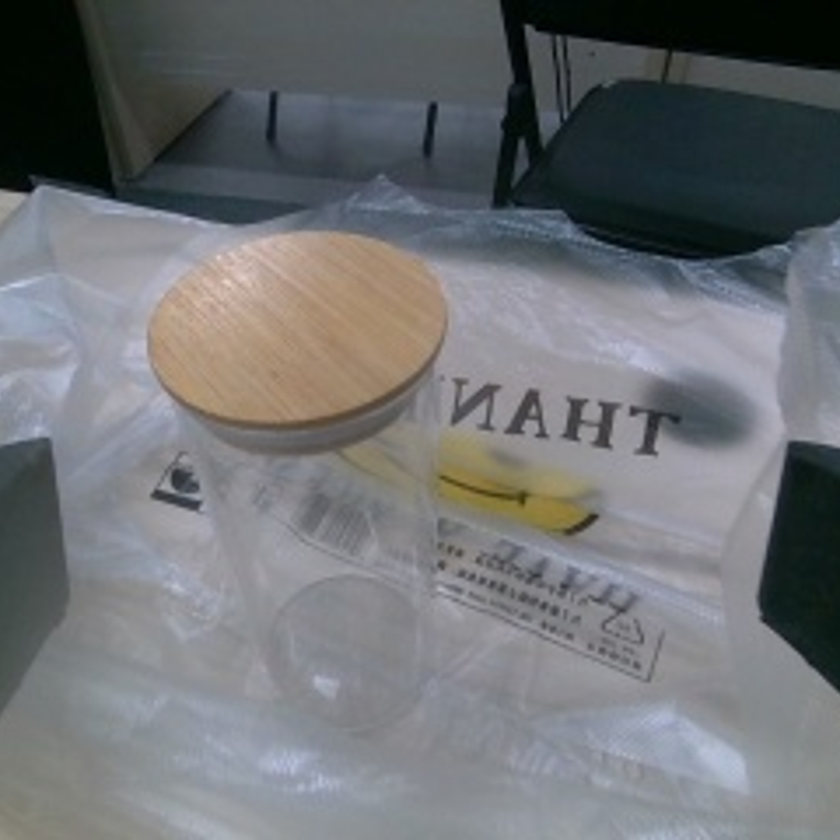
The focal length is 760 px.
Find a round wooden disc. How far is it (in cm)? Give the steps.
Location: (299, 327)
Endpoints: (148, 330), (442, 330)
Size in pixels = 442 − 148 = 294 px
True size ≈ 6.6 cm
Distance = focal length × true size ÷ size in pixels = 760 × 6.6 ÷ 294 = 17.1 cm
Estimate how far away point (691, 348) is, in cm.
25.1
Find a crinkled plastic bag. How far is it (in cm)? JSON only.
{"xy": [572, 733], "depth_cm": 24.2}
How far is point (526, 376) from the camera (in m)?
0.272
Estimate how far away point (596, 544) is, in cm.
29.2
